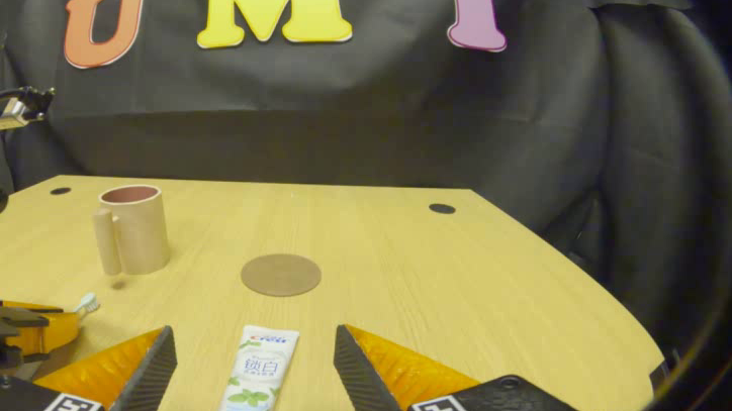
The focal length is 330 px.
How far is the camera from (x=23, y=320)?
0.360 ft

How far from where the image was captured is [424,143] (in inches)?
27.79

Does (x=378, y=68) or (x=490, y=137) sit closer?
(x=378, y=68)

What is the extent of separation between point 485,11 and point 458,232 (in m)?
0.534

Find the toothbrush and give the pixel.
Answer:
(86, 307)

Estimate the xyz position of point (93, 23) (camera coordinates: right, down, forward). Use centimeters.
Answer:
(-67.7, -57.6, 50.2)

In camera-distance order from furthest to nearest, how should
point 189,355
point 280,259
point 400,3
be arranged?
point 400,3
point 280,259
point 189,355

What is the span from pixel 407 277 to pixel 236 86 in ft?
1.830

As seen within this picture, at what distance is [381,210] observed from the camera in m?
0.588

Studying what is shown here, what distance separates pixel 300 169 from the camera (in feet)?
2.317

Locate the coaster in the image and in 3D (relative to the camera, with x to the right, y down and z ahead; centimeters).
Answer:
(280, 276), at (-9.3, 9.2, 35.3)

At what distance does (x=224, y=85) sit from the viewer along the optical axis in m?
0.614

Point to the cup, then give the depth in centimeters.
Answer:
(135, 228), 28.4 centimeters

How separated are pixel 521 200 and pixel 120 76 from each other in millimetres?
1061

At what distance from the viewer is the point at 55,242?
314 millimetres

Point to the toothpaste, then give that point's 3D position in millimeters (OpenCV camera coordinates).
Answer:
(252, 395), at (-64, 149, 176)

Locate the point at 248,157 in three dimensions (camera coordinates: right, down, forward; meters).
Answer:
(-0.258, -0.123, 0.680)

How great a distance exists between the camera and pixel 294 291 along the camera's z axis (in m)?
0.329

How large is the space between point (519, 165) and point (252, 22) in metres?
0.720

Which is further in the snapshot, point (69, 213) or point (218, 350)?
point (69, 213)

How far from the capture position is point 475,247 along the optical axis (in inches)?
18.53
